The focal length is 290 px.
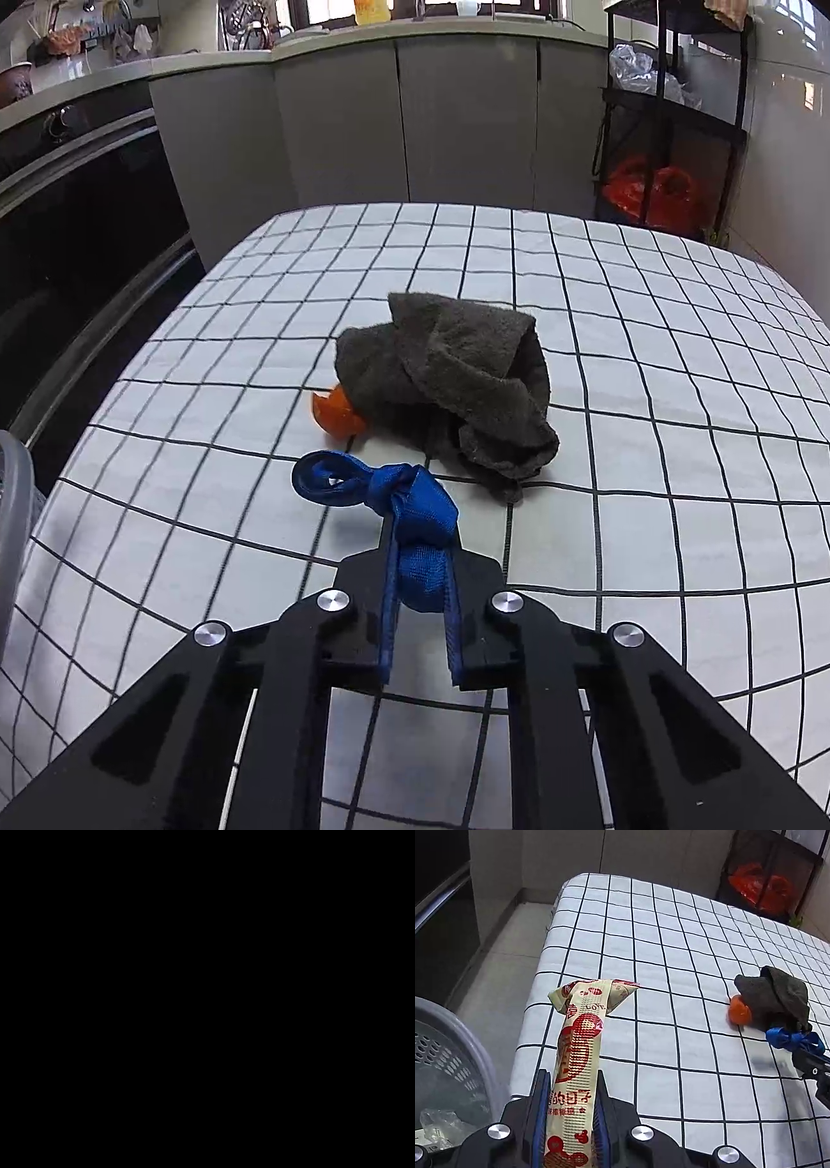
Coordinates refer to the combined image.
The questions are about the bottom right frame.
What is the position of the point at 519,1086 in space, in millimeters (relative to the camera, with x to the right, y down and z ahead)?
(-75, 65, 193)

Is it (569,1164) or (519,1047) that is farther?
(519,1047)

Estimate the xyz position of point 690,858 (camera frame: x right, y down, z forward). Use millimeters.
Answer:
(316, -596, 1098)

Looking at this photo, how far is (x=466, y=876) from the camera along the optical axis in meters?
0.626

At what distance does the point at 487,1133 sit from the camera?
0.067 meters

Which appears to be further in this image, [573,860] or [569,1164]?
[573,860]

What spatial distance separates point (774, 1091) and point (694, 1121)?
100 mm

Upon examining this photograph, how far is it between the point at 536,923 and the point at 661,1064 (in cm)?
105.6

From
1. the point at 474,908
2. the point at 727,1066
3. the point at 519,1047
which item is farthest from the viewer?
the point at 474,908

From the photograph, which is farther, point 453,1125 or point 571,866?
point 571,866

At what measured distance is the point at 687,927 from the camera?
426 mm

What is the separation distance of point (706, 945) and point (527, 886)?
105.5 cm

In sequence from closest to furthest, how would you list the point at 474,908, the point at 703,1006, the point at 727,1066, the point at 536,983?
the point at 727,1066, the point at 536,983, the point at 703,1006, the point at 474,908

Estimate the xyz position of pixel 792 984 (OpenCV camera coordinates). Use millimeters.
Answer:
(188, -17, 270)

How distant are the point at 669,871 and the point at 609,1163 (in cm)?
125.1

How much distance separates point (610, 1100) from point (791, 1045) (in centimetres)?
21.7

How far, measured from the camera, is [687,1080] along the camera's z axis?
23.2cm

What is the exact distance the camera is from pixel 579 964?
0.309 metres

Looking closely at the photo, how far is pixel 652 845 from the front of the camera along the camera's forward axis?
1066 millimetres

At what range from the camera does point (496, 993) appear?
823 millimetres

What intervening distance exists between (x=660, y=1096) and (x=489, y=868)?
87.2cm

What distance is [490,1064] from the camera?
0.176 m

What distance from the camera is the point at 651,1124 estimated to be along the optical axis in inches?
7.74
